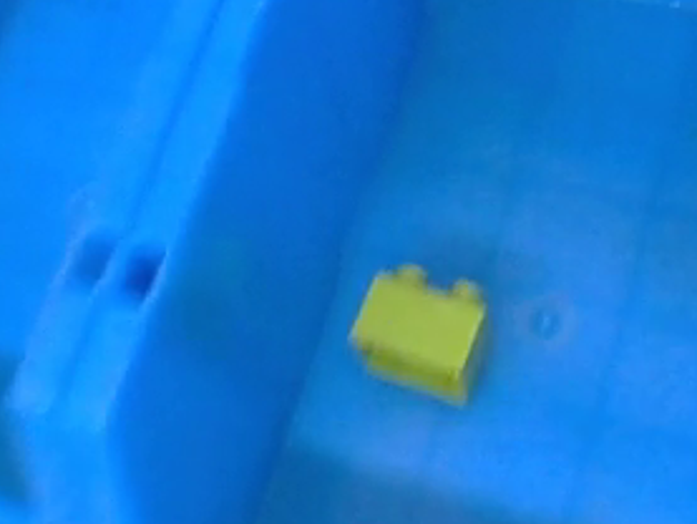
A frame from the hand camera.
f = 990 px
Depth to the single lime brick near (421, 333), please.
26.5 cm

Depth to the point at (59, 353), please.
18.9 cm

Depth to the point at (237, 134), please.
21.1 cm

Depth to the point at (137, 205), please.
19.9 cm

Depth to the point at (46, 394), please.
18.6 cm

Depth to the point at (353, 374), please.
29.2 cm

